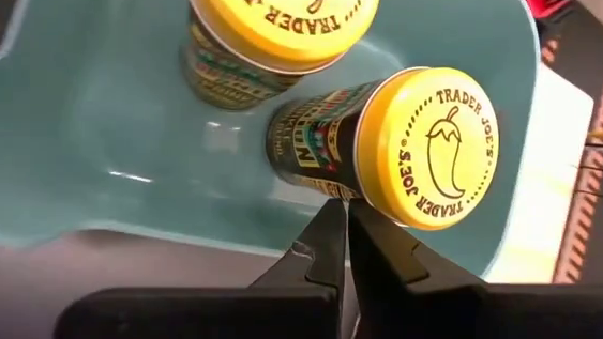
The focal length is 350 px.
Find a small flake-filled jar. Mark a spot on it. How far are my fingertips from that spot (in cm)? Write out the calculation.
Where the fingertips would meet: at (355, 215), depth ≈ 10.9 cm
Small flake-filled jar: at (389, 141), depth ≈ 8.5 cm
Forward = object depth − fingertip depth = 8.5 − 10.9 = -2.4 cm
Right of the fingertips ≈ 0.6 cm
Down from the fingertips ≈ -2.2 cm
Total distance = √(forward² + right² + down²) = √((-2.4)² + 0.6² + (-2.2)²) = 3.3 cm
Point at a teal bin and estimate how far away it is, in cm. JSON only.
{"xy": [112, 155], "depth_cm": 16.2}
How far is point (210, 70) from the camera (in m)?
0.117
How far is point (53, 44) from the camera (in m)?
0.135
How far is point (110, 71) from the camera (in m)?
0.161
